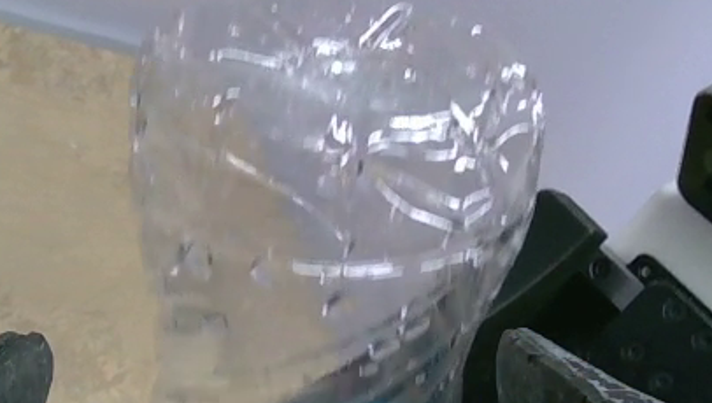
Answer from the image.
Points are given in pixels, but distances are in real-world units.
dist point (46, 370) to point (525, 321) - 12.2 cm.
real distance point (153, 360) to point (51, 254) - 13.2 cm.
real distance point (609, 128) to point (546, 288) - 60.3 cm.
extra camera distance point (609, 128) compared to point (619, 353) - 56.8 cm.
